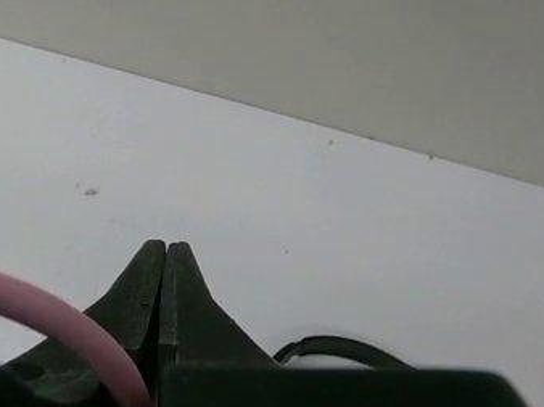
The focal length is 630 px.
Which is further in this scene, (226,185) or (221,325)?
(226,185)

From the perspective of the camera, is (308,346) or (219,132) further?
(219,132)

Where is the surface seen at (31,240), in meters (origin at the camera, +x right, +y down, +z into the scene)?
(-0.215, 0.034, 0.546)

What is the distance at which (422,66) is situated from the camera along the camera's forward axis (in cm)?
52.2

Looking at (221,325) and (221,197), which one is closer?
(221,325)

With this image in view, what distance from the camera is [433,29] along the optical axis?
488mm

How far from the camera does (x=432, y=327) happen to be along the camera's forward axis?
1.750ft

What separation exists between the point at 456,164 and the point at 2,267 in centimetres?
42.3

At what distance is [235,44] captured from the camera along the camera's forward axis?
56.3cm

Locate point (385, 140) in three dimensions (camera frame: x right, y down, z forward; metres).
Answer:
(0.106, -0.060, 0.616)

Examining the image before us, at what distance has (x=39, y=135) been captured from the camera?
601 millimetres

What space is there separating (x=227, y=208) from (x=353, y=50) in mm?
175

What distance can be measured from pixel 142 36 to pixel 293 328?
12.02 inches

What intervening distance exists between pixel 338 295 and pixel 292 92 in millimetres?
192

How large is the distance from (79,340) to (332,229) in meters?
0.50

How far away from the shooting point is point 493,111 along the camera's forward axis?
54.4 centimetres

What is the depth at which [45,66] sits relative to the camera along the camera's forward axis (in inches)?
25.42

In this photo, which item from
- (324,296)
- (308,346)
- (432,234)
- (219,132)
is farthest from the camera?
(219,132)

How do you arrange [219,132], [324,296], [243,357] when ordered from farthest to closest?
[219,132] → [324,296] → [243,357]

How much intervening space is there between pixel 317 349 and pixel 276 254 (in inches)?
3.70

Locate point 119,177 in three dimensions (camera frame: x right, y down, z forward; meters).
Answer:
(-0.143, -0.024, 0.583)

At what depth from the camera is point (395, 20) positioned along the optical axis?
19.29 inches

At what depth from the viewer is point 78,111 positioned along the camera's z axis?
0.62m
